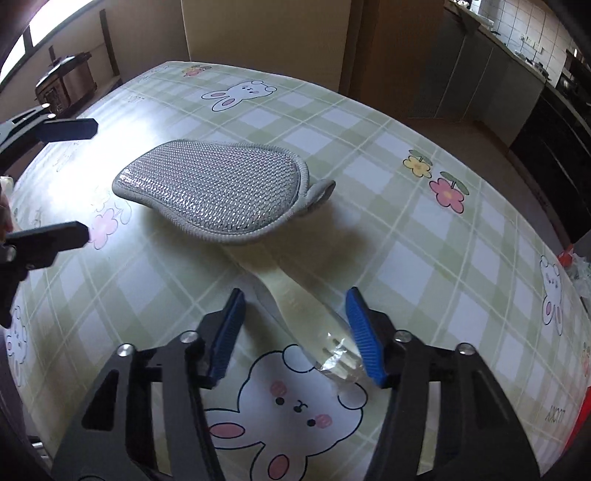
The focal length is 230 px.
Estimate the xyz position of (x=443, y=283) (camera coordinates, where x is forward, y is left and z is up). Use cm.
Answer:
(13.3, -10.3, -3.3)

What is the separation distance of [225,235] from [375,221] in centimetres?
10.3

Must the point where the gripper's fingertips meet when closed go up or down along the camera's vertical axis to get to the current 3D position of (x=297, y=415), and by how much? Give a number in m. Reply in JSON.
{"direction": "down", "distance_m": 0.058}

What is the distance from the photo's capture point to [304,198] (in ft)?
0.432

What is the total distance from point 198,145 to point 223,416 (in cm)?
18.9

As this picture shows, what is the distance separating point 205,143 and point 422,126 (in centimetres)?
136.1

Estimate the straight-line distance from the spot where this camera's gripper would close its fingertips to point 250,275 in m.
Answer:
0.031

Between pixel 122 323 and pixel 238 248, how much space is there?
0.099 metres

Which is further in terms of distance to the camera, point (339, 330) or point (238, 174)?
point (238, 174)

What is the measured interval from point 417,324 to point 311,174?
0.134 m

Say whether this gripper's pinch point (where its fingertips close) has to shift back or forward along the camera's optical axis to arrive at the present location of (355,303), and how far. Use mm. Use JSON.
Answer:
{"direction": "back", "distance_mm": 24}

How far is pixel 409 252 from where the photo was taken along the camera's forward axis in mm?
144

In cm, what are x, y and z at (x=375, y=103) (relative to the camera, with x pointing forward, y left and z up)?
(70.9, -29.8, 50.2)

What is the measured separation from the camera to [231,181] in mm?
132

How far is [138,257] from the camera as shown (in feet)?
0.443

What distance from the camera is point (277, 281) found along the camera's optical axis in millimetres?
118

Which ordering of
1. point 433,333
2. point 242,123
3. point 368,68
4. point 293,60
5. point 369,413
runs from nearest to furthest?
point 369,413, point 433,333, point 242,123, point 293,60, point 368,68

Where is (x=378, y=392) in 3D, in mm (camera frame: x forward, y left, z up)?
(100, -46, -87)

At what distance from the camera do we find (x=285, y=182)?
0.135 m

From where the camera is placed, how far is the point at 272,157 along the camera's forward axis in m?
0.149

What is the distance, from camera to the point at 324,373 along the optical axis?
105 mm

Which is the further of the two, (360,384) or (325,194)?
(325,194)

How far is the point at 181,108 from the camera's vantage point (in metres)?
0.236

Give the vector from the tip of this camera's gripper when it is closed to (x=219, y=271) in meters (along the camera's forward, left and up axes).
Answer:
(0.004, 0.048, 0.015)

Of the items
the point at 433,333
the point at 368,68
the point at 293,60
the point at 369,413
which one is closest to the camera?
the point at 369,413

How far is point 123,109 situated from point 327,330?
1.446 ft

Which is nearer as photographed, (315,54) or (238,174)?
(238,174)
